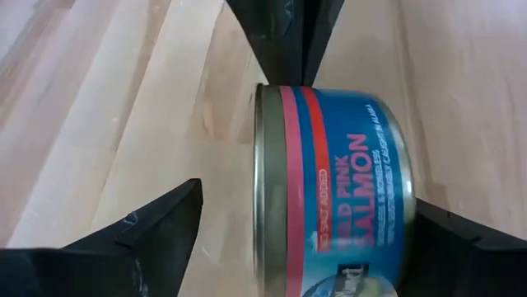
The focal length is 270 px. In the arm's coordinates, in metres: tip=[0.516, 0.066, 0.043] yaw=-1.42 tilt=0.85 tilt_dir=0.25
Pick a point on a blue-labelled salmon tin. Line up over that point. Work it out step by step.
Blue-labelled salmon tin: at (330, 190)
Spot straight below the gripper: (288, 191)
Error right in the image ≈ 0.011 m
Error up in the image ≈ -0.012 m
Image right, in the arm's axes = (cos(yaw), sin(yaw)) = (cos(-1.42), sin(-1.42)) = (0.150, -0.989)
Image up, in the arm's axes = (-sin(yaw), cos(yaw)) = (0.989, 0.150)
Move = error right × image right + error up × image up = 0.011 × (0.150, -0.989) + (-0.012) × (0.989, 0.150) = (-0.010, -0.013) m
Goal = tip + move = (0.516, 0.066) + (-0.010, -0.013) = (0.506, 0.053) m
Length of the move = √((-0.010)² + (-0.013)²) = 0.016 m
Lined up to begin with (within 0.02 m)? 0.016 < 0.02, so yes
